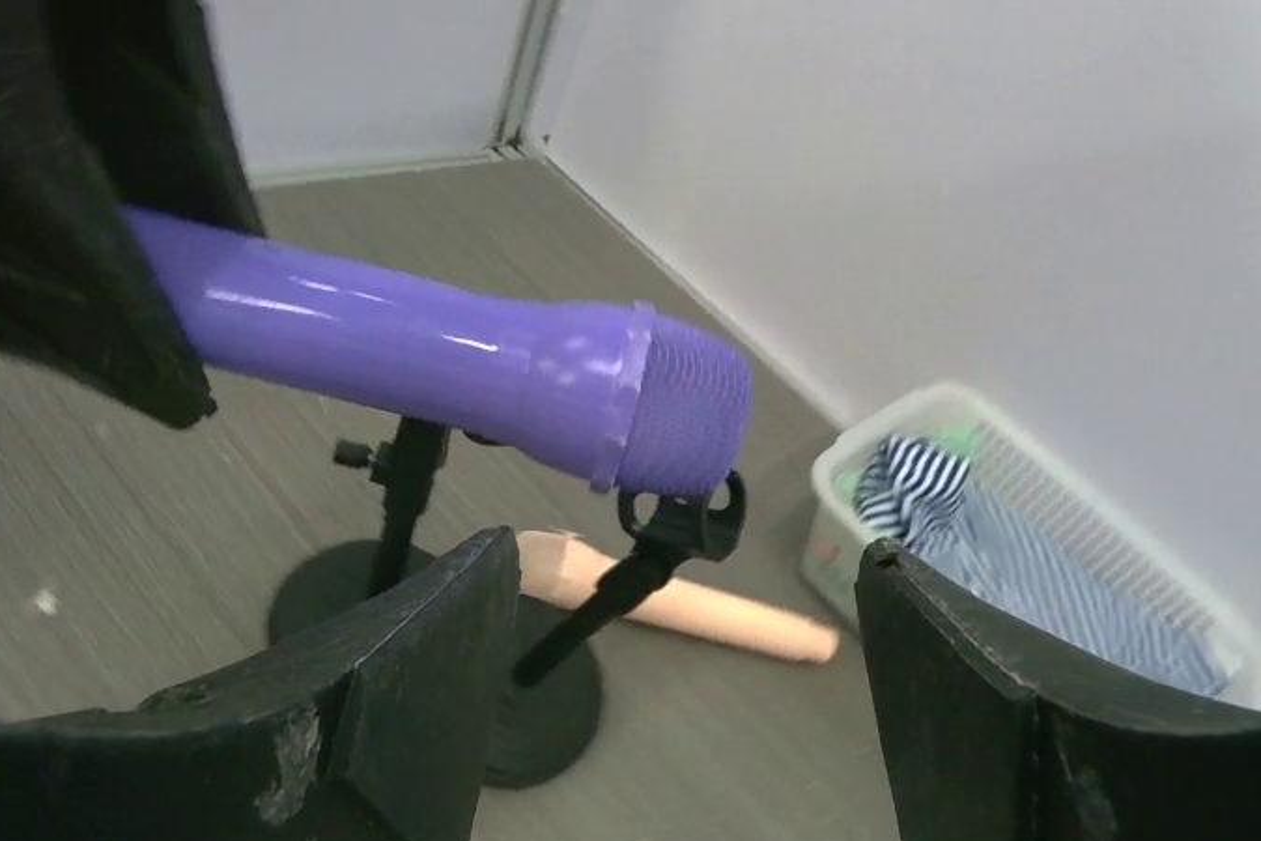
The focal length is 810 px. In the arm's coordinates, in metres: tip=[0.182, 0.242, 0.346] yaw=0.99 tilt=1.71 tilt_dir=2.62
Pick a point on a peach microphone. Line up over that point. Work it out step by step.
Peach microphone: pixel (690, 608)
Going straight down, the gripper lands: below the image
Offset right in the image ≈ 0.128 m
Offset up in the image ≈ 0.236 m
Image right, in the arm's axes = (cos(yaw), sin(yaw)) = (cos(0.99), sin(0.99)) = (0.549, 0.836)
Image up, in the arm's axes = (-sin(yaw), cos(yaw)) = (-0.836, 0.549)
Move = offset right × image right + offset up × image up = 0.128 × (0.549, 0.836) + 0.236 × (-0.836, 0.549) = (-0.127, 0.237) m
New position = tip + move = (0.182, 0.242) + (-0.127, 0.237) = (0.055, 0.479) m
Distance to move = √((-0.127)² + 0.237²) = 0.269 m
Lined up already (within 0.02 m)? 0.269 ≥ 0.02, so no
